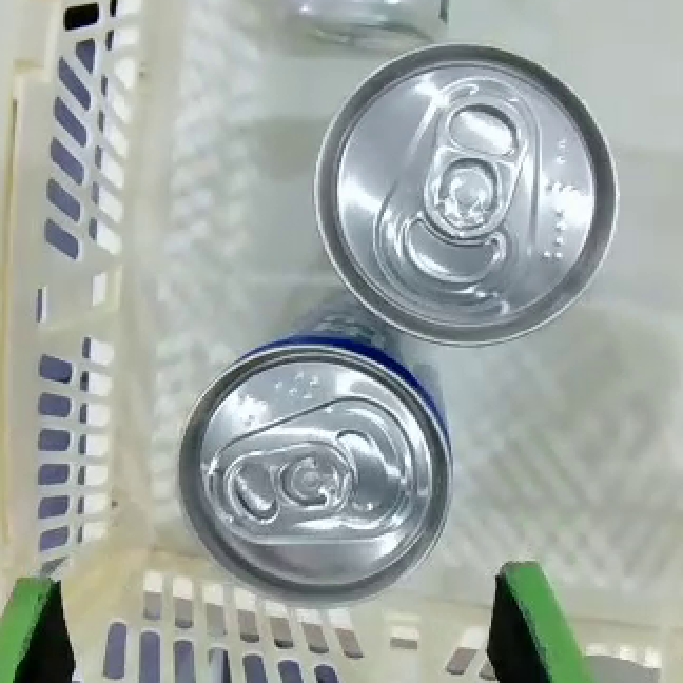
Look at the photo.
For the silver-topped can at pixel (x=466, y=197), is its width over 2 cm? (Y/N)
Y.

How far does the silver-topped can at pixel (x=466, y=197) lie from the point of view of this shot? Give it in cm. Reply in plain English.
The camera is separated from the silver-topped can at pixel (x=466, y=197) by 12.4 cm.

